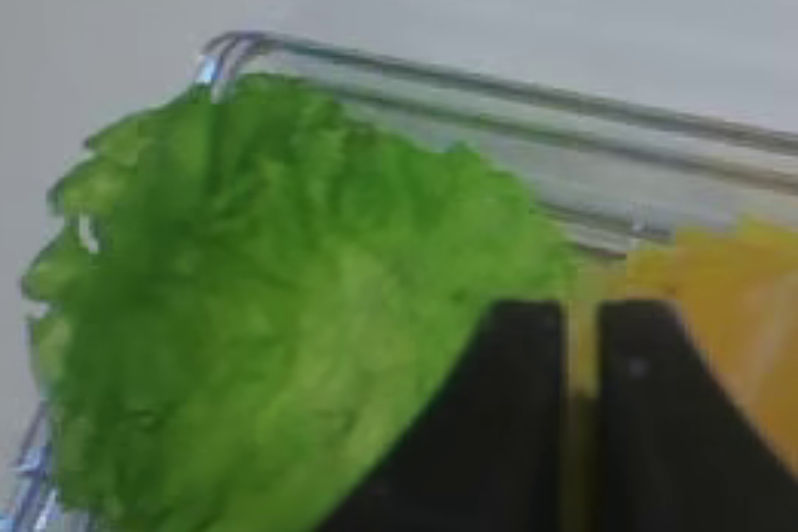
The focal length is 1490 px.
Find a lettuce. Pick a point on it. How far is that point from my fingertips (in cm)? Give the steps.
Where the fingertips would meet: pixel (581, 412), depth ≈ 12.2 cm
Lettuce: pixel (267, 273), depth ≈ 36.3 cm
Forward = object depth - fingertip depth = 36.3 - 12.2 = 24.1 cm
Right of the fingertips ≈ -7.7 cm
Down from the fingertips ≈ 1.6 cm
Total distance = sqrt(forward^2 + right^2 + down^2) = sqrt(24.1^2 + (-7.7)^2 + 1.6^2) = 25.4 cm
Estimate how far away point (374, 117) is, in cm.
38.0
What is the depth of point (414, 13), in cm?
44.1
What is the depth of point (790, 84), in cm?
39.1
